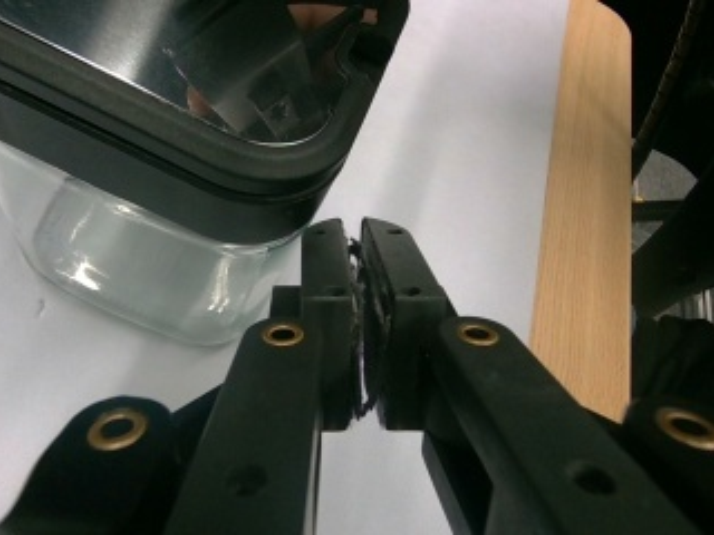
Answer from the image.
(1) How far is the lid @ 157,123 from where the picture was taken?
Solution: about 2.7 inches
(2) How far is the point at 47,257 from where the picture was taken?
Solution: about 5.1 inches
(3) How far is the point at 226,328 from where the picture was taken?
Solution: about 5.6 inches
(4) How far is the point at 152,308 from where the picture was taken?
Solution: about 5.3 inches
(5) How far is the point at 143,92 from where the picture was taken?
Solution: about 2.7 inches
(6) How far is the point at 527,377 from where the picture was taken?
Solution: about 2.0 inches
